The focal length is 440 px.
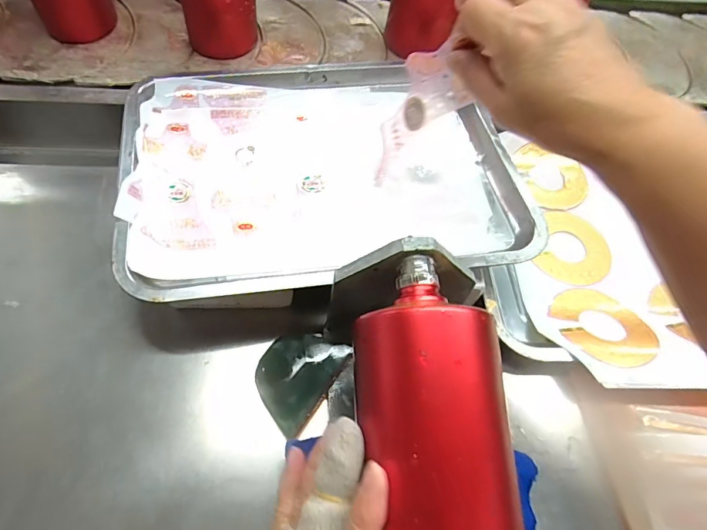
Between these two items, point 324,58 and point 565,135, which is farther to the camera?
point 324,58

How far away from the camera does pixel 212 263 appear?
0.344 m

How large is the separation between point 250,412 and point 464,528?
0.587 feet

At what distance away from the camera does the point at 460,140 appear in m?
0.456

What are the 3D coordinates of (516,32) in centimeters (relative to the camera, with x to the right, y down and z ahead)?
(8.8, -12.7, 25.1)

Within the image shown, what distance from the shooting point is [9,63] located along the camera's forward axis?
1.498 ft

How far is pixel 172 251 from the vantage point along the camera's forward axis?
1.106ft

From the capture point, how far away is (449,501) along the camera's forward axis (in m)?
0.221

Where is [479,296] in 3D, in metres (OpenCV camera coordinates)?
(0.106, 0.026, 0.389)

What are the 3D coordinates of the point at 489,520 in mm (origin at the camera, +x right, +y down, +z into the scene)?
(65, 123, 221)

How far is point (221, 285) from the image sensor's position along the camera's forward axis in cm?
33.6

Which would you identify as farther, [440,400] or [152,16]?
[152,16]

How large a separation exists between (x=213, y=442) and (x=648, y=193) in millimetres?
318

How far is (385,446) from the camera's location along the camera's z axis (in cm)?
23.1

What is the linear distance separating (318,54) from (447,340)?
0.421m

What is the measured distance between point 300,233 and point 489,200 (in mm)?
177

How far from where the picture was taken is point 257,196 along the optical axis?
1.272 ft

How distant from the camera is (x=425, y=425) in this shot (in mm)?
233

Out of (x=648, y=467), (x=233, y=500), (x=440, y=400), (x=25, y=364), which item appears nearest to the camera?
(x=440, y=400)

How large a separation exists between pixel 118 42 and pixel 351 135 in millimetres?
318

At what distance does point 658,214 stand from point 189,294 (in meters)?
0.295

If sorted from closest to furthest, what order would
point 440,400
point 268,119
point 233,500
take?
point 440,400 → point 233,500 → point 268,119
